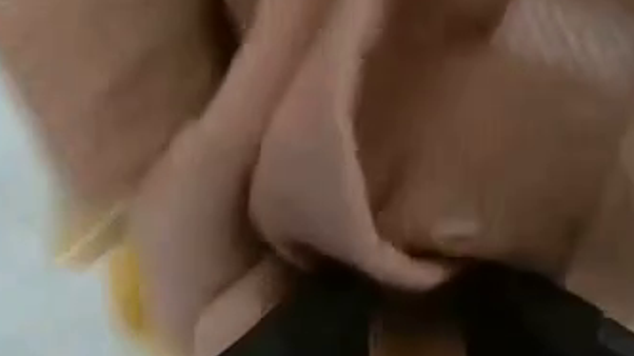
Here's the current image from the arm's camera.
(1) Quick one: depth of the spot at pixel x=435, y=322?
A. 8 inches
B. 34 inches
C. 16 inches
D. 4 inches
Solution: D
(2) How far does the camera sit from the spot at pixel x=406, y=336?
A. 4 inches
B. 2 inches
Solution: A
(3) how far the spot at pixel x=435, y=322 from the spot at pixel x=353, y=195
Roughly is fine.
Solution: 1 inch
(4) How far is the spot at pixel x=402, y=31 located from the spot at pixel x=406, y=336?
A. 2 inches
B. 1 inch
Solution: A
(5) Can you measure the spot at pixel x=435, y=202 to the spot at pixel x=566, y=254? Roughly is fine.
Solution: 1 inch
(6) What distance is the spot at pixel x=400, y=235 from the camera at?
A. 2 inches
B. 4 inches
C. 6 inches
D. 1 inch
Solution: B
